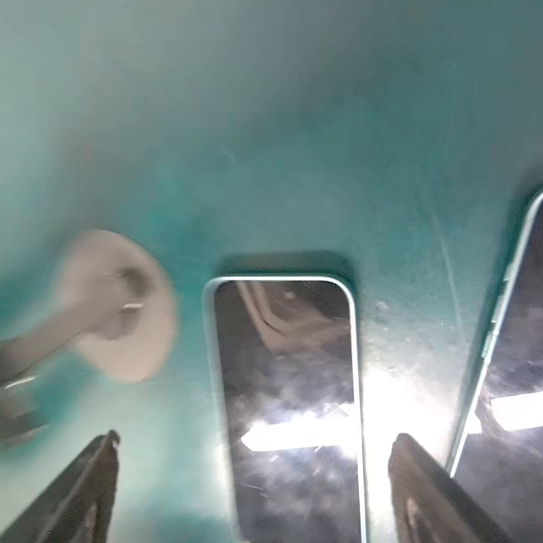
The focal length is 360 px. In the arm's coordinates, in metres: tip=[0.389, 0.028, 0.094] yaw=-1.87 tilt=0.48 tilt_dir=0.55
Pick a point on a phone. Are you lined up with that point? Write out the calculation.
Phone: at (282, 320)
Spot straight below the gripper: (314, 337)
Error right in the image ~ -0.016 m
Error up in the image ~ 0.007 m
Image right, in the arm's axes = (cos(yaw), sin(yaw)) = (cos(-1.87), sin(-1.87)) = (-0.295, -0.956)
Image up, in the arm's axes = (-sin(yaw), cos(yaw)) = (0.956, -0.295)
Move = error right * image right + error up * image up = -0.016 * (-0.295, -0.956) + 0.007 * (0.956, -0.295) = (0.011, 0.013) m
Target = tip + move = (0.389, 0.028) + (0.011, 0.013) = (0.400, 0.041) m
Distance to move = sqrt(0.011**2 + 0.013**2) = 0.017 m
Lined up (within 0.02 m)? 0.017 < 0.02, so yes
